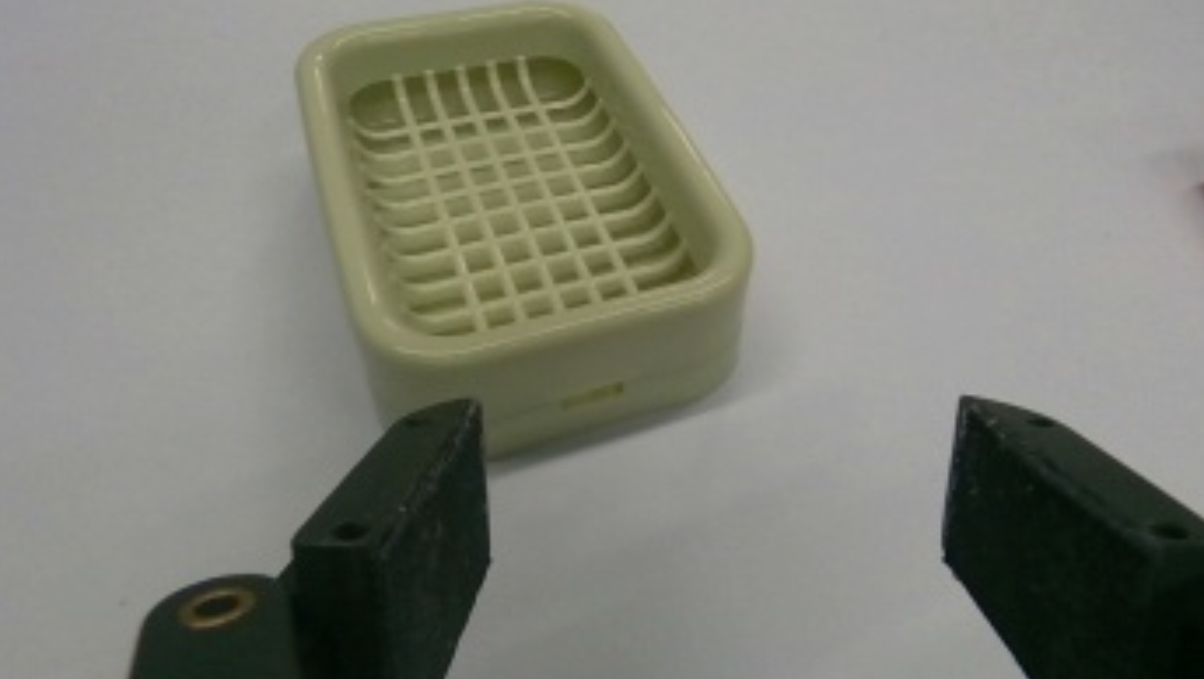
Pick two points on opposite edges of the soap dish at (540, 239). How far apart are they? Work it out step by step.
True size: about 8.3 cm
Opposite edges: (340, 266), (702, 160)
Apparent size = sqrt((702 - 340)^2 + (266 - 160)^2) = 377 px
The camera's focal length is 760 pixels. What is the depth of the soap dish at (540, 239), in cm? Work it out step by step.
Depth = focal length * true size / apparent size = 760 * 8.3 / 377 = 16.7 cm
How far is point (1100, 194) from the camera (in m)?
0.230
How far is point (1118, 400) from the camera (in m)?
0.184
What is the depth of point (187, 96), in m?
0.231
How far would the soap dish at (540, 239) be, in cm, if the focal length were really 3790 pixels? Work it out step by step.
Depth = focal length * true size / apparent size = 3790 * 8.3 / 377 = 83.4 cm
